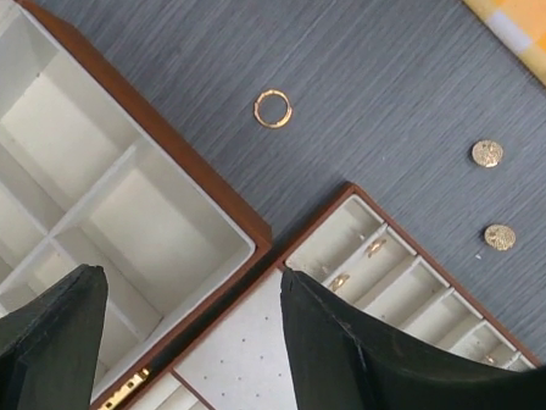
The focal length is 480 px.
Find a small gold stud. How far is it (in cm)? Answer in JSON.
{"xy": [486, 153], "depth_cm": 25.9}
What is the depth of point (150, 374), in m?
0.30
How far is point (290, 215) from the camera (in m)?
0.28
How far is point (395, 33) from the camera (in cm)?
26.2
